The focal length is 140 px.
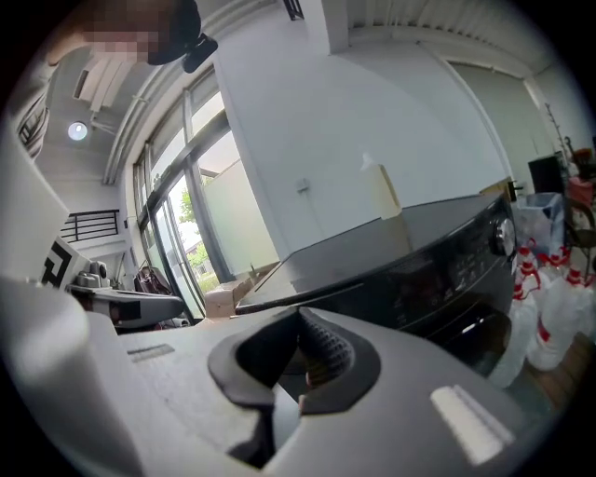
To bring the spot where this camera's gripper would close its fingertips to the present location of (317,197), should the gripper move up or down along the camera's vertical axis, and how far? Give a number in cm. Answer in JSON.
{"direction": "up", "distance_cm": 35.0}

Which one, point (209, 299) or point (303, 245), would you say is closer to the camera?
point (303, 245)

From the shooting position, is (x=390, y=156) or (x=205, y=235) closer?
(x=390, y=156)

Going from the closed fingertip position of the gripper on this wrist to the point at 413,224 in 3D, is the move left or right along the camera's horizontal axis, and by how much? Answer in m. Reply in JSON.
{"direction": "right", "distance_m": 0.254}

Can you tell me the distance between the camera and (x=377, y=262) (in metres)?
0.169

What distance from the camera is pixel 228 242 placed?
5.232ft

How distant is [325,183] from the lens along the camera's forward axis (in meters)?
0.917

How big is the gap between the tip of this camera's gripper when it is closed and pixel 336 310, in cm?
8.1

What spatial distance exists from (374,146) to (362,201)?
1.297ft

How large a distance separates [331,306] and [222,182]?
1846 mm

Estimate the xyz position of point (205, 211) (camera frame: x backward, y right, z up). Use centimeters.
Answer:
(-158.8, -122.2, 37.1)

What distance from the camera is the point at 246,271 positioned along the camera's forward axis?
63.25 inches

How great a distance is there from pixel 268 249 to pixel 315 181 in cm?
85.3

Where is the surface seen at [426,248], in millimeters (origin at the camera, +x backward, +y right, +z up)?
(-137, 150, -9)

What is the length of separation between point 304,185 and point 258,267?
104.7 cm

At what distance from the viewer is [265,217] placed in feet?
3.471

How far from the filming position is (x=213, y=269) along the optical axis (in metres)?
1.626

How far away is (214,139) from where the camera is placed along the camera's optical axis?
1.452 m

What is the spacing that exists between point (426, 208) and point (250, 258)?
156.8 centimetres

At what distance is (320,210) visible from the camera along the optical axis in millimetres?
956

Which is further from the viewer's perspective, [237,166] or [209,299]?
[237,166]

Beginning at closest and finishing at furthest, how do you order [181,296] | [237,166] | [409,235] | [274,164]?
[409,235] → [274,164] → [237,166] → [181,296]

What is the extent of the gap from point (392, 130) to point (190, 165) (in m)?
2.373

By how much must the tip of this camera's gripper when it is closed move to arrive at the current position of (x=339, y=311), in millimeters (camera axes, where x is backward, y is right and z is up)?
(-53, 54, -34)

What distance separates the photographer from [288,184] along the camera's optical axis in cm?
99.0

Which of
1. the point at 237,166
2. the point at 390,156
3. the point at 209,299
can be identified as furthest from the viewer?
the point at 237,166

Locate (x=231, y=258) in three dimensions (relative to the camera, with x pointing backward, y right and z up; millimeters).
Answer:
(-1627, -855, -217)
